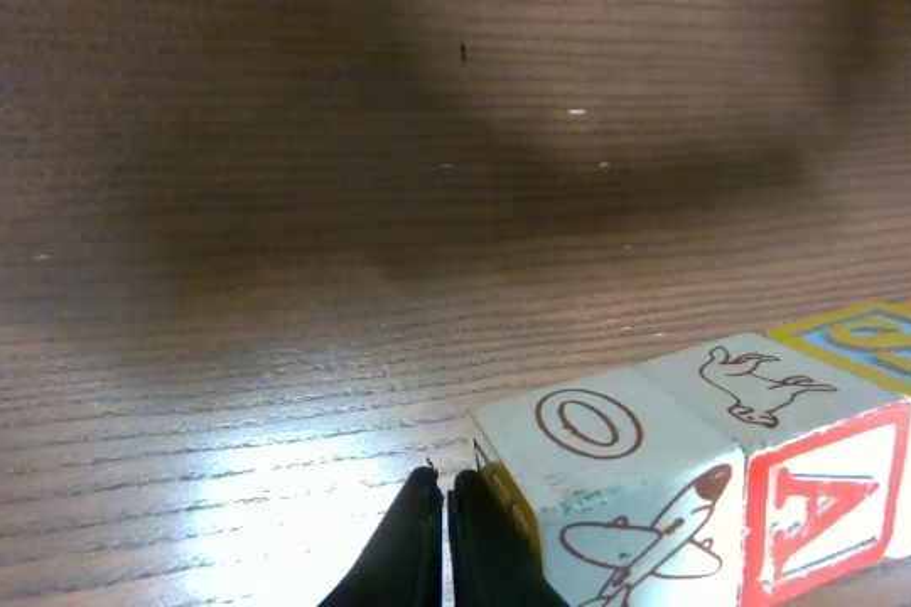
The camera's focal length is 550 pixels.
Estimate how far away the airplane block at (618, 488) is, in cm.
8.4
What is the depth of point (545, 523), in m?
0.074
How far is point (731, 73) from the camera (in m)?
0.178
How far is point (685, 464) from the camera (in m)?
0.081
